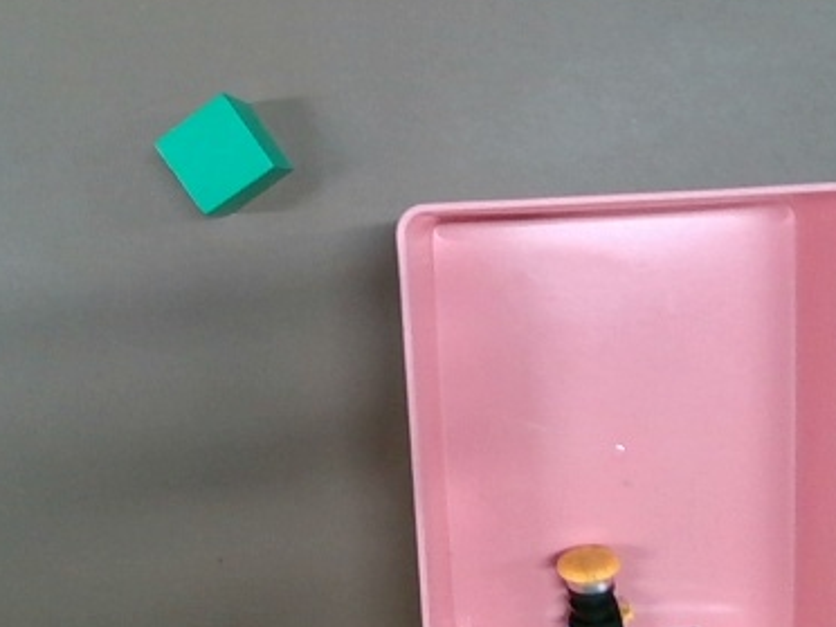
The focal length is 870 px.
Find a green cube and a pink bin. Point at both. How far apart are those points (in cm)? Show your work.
Green cube: at (219, 151), depth ≈ 48.0 cm
Pink bin: at (648, 371), depth ≈ 53.7 cm
Gap in the image plane ≈ 27.9 cm
Depth gap = 53.7 - 48.0 = 5.7 cm
Straight-line distance = √(gap in the image plane² + depth gap²) = √(27.9² + 5.7²) = 28.5 cm
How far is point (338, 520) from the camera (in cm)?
56.0
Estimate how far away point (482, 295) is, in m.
0.533
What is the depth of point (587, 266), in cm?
52.8
